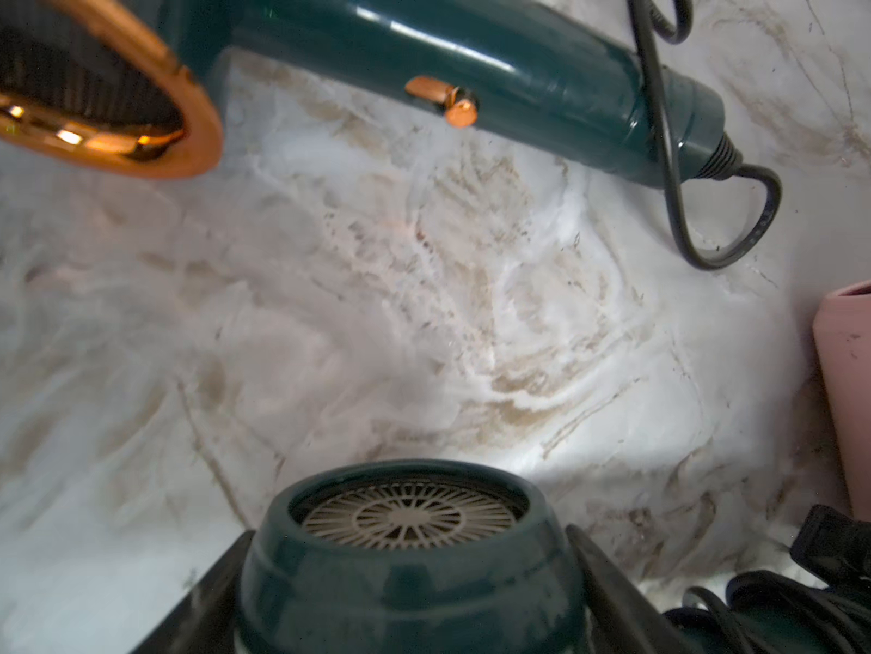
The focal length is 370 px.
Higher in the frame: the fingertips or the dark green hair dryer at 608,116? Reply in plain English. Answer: In the frame, the dark green hair dryer at 608,116 appears higher than the fingertips.
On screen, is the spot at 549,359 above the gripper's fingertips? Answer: Yes.
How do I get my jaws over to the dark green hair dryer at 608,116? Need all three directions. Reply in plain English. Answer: The move is 6.4 centimeters to the right, 9.5 centimeters up and 7.5 centimeters forward.
